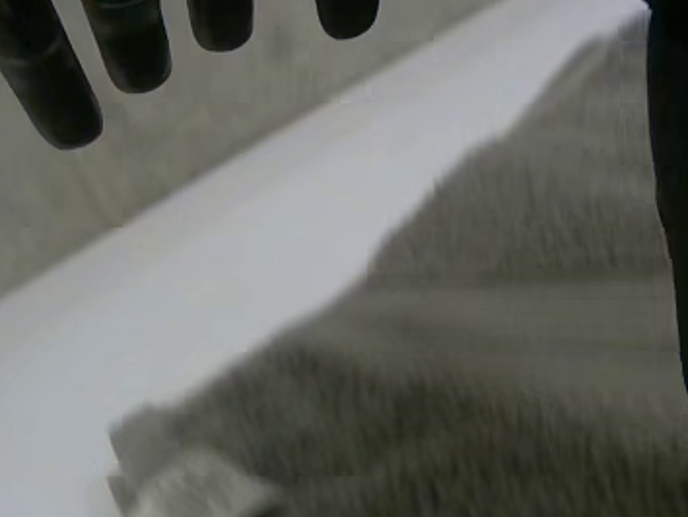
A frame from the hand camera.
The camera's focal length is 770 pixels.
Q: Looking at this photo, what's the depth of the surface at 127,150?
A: roughly 653 millimeters
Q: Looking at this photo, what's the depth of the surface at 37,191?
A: roughly 620 millimeters
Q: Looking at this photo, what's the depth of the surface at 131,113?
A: roughly 652 millimeters
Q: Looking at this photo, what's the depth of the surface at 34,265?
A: roughly 622 millimeters
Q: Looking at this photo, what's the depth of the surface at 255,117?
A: roughly 708 millimeters
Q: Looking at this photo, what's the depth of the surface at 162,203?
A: roughly 663 millimeters
